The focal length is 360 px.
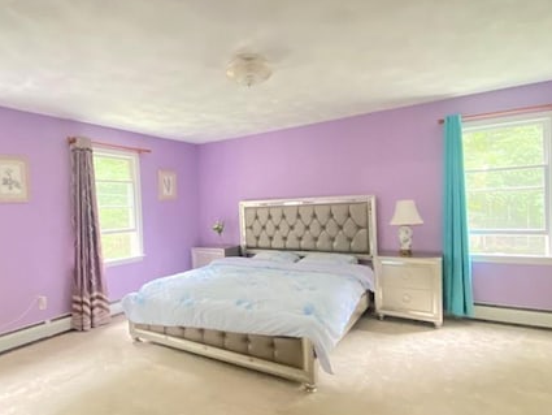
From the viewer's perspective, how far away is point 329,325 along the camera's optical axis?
9.01 ft

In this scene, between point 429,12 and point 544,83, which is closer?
point 429,12

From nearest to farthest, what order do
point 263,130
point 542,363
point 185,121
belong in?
point 542,363 → point 185,121 → point 263,130

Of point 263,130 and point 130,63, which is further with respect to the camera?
point 263,130

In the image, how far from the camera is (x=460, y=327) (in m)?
3.89

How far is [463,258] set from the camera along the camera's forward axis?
3.99 meters

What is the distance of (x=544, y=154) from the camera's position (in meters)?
3.83

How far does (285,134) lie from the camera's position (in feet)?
16.9

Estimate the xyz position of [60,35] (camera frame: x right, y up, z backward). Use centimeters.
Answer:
(-131, 104, -211)

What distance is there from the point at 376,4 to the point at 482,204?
2.87m

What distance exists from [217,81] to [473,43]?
1.92 metres

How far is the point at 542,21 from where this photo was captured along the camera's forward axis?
2.41 meters

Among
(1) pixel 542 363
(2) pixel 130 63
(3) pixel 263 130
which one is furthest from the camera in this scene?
(3) pixel 263 130

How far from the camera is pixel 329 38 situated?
242 centimetres

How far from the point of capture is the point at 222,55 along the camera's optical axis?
100 inches

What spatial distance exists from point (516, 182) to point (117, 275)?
4734 mm

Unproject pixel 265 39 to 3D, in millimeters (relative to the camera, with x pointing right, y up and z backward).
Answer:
(-81, 1080, -2362)

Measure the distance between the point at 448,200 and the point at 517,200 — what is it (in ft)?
2.11

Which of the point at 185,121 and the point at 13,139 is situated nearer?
the point at 13,139

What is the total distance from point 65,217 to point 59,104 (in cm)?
128

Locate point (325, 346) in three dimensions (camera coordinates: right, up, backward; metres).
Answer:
(0.34, -1.01, -2.63)

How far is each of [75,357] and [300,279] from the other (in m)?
2.25

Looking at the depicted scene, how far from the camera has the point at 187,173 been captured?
5.79m
